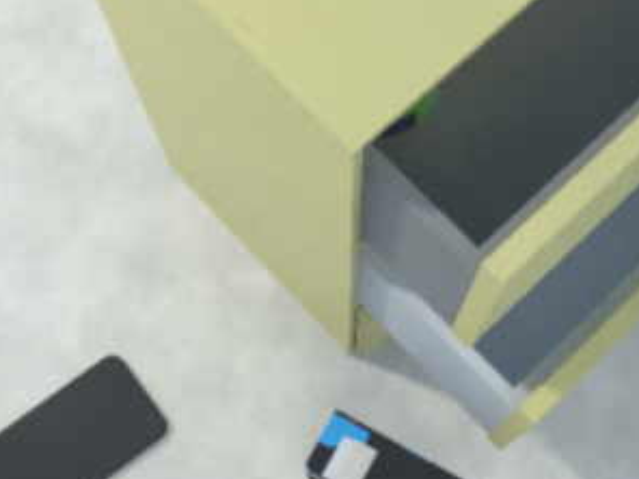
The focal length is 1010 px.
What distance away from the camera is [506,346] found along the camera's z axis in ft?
2.06

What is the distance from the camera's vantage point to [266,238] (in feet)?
2.27

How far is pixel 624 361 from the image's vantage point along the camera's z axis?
76.4 centimetres

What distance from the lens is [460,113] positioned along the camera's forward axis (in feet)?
1.75

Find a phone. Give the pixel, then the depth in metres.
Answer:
(52, 456), 0.746 metres

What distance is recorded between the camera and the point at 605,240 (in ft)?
2.13

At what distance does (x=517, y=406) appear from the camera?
20.48 inches

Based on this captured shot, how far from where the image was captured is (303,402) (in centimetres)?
76.1

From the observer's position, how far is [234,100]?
48.5 cm
